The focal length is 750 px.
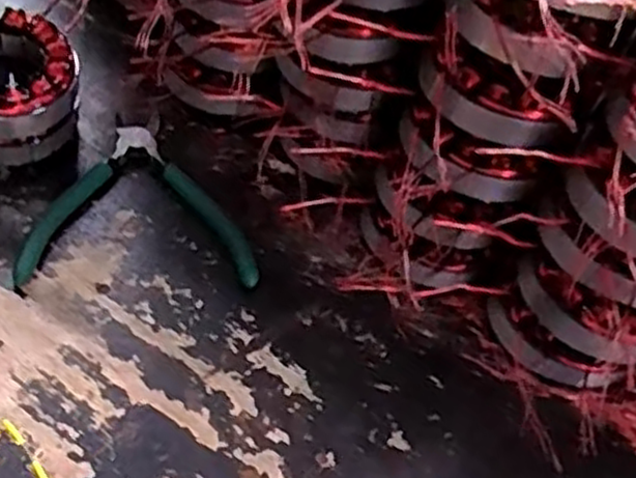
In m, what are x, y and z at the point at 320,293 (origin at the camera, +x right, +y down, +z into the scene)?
(0.000, 0.033, 0.447)

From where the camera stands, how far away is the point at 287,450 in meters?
0.381

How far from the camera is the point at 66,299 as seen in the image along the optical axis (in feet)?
1.344

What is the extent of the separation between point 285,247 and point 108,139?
0.480ft

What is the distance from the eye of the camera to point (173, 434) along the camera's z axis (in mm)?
371

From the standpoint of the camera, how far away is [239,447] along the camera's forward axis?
0.375 meters

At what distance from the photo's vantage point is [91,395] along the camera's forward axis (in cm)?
37.4

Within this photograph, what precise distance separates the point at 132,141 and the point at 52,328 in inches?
5.63

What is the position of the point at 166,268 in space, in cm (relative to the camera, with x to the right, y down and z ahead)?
(-9.0, 1.7, 44.0)

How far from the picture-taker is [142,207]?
467 millimetres

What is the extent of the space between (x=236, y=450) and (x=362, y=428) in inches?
2.73

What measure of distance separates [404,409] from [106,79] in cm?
30.8

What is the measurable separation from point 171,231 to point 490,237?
7.23 inches

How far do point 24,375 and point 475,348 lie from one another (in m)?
0.253

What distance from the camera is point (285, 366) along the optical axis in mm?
413

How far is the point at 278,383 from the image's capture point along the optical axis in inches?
15.96

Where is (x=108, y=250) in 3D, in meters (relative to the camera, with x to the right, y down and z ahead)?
(-0.125, 0.007, 0.438)

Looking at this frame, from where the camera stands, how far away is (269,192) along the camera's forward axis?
0.489 metres
